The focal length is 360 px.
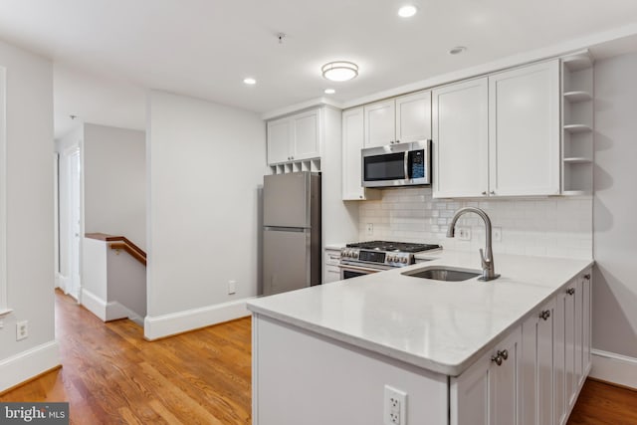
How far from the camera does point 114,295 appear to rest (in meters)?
4.25

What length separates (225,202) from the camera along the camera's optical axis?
4.18m

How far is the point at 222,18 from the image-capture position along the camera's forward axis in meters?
2.26

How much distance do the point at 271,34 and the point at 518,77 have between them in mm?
1902

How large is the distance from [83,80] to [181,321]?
8.23 ft

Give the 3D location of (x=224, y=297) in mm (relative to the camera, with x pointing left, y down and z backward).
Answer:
(1072, 964, -4141)

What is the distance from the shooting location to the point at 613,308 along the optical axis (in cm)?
268

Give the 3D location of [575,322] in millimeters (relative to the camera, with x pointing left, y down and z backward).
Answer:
(-1575, 676, -2225)

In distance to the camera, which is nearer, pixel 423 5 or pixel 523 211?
pixel 423 5

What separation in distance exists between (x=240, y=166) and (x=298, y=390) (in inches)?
131

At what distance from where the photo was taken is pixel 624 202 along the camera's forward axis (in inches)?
103

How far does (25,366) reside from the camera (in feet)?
8.74

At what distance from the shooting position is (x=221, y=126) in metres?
4.13

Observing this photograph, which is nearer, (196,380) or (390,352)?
(390,352)

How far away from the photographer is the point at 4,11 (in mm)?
2170

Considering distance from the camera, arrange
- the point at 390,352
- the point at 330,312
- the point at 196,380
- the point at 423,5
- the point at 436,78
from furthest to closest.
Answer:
the point at 436,78
the point at 196,380
the point at 423,5
the point at 330,312
the point at 390,352

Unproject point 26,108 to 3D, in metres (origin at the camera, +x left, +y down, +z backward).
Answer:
(2.20, -0.78, -2.74)

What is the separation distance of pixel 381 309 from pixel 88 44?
9.02ft

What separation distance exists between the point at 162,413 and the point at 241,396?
494 mm

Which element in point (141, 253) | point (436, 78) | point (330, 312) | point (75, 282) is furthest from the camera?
point (75, 282)

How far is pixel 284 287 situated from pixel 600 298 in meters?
2.82

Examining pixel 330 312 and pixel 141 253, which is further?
pixel 141 253

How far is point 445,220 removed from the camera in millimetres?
3547
